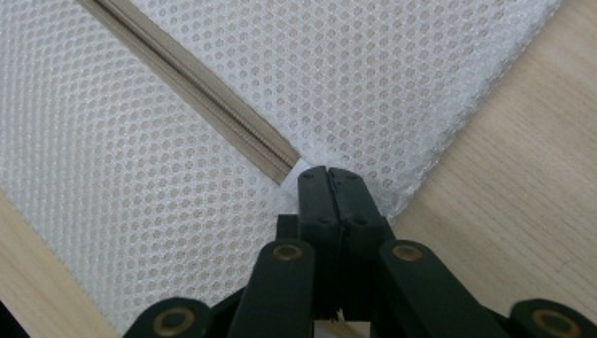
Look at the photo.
<question>What depth does the camera see point [309, 87] at? Reply in plain English.</question>
<answer>Close to 4.6 inches.</answer>
<question>Who is nearer to the camera, point [504, 182] or point [61, 31]? Reply in plain English.</question>
<answer>Point [504, 182] is nearer.</answer>
<question>Tell me the distance from the viewpoint to the zipper at [189, 87]. Reply in plain English.</question>
<answer>Maybe 5.0 inches.</answer>
<question>Can you tell how far point [446, 123] is from the camera? Reply in plain English.</question>
<answer>Estimated at 4.3 inches.</answer>
<question>What's the distance to point [486, 285] from the camera position? Reply in plain English.</question>
<answer>4.1 inches.</answer>
<question>Tell me how far into the scene point [250, 227] sits, measured from the camera. Reply in plain English.</question>
<answer>It's roughly 4.2 inches from the lens.</answer>
<question>How far from the camera would you say point [551, 147] is? Reply in plain English.</question>
<answer>The depth is 4.1 inches.</answer>
